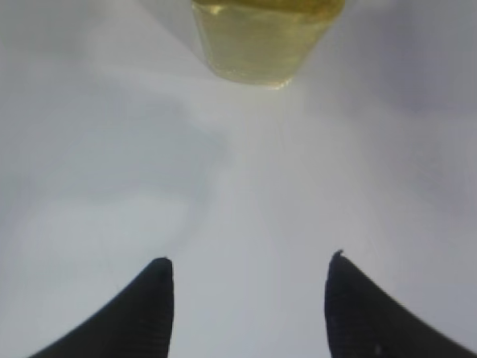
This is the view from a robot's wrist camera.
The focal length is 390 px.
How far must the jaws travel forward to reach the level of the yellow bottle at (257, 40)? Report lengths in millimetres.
73 mm
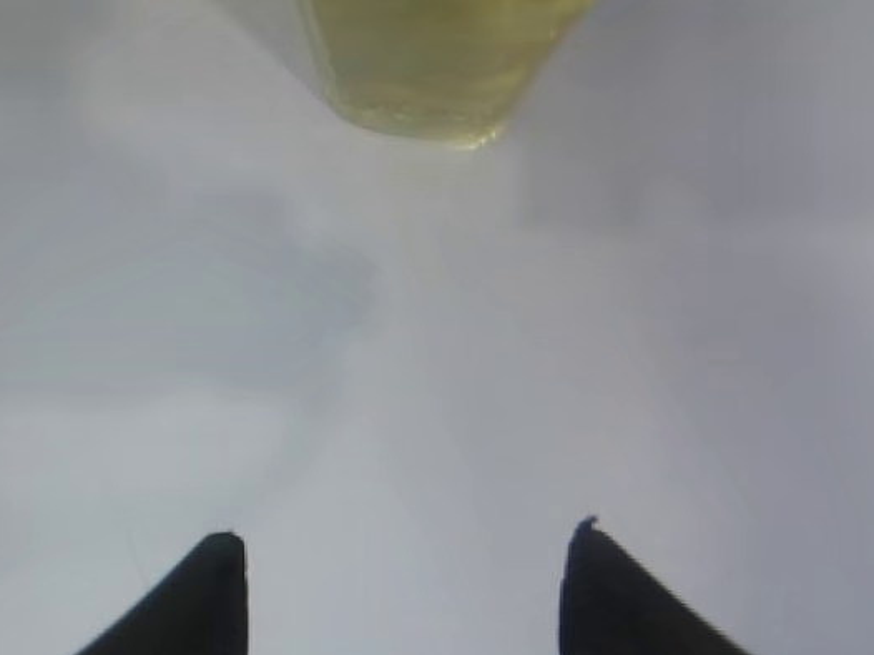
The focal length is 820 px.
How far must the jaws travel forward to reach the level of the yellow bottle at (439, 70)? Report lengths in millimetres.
88 mm
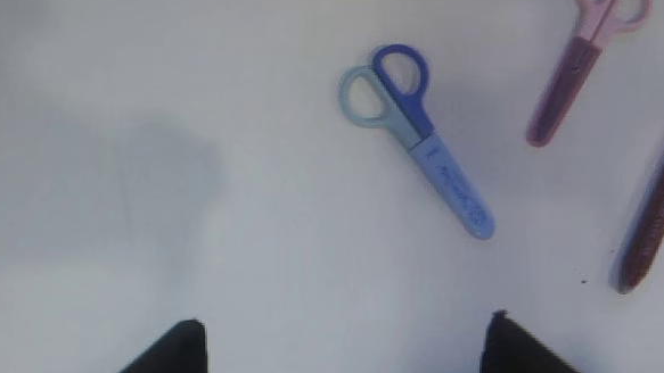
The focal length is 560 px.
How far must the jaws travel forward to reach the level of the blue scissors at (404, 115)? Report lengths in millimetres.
210 mm
